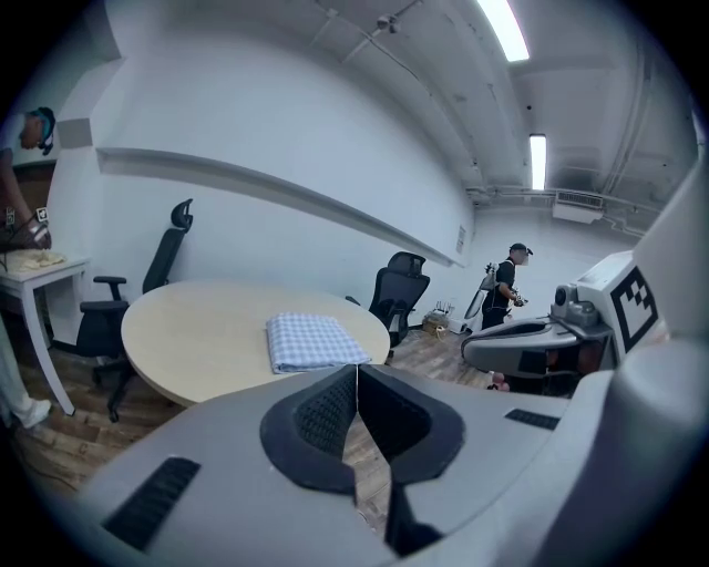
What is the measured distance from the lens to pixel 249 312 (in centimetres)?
52.0

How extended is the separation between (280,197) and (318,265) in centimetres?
68.2

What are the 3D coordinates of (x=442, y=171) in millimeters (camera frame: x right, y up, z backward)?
(1480, 1917, -2371)

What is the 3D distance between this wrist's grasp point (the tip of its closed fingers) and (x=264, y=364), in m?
0.300

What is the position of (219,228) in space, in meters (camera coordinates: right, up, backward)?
(-0.995, 0.398, -1.001)

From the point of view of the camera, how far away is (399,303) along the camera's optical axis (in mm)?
1433

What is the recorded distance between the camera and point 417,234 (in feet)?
7.247

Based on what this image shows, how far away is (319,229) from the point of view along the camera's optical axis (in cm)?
149.4

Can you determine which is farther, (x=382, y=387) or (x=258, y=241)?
(x=258, y=241)

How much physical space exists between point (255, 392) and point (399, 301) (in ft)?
4.696

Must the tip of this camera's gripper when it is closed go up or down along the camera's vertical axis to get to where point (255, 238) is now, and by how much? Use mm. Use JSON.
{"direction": "up", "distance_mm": 401}

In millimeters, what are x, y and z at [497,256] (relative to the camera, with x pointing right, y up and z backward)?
(3314, 623, -3213)

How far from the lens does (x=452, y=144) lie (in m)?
2.013

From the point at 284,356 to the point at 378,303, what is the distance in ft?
3.585

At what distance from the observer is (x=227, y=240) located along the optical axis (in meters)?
1.054

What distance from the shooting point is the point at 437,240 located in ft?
8.525

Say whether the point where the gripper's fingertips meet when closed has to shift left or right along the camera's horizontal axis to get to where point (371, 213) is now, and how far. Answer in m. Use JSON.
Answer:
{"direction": "right", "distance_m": 0.155}

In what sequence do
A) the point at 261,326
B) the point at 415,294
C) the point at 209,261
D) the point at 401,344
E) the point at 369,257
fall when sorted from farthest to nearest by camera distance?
the point at 401,344 → the point at 369,257 → the point at 415,294 → the point at 209,261 → the point at 261,326

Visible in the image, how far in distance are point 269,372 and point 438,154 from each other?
3.384 m

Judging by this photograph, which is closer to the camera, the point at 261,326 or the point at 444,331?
the point at 261,326

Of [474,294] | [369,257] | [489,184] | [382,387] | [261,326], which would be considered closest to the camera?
[382,387]

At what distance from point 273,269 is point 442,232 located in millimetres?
2691

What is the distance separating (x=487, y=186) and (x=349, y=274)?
3.572 meters

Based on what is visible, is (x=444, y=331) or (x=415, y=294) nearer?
(x=415, y=294)

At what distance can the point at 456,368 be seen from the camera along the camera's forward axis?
71.63 inches

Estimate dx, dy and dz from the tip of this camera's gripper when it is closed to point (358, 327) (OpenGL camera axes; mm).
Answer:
(2, -118, -524)

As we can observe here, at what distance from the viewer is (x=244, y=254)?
1150mm
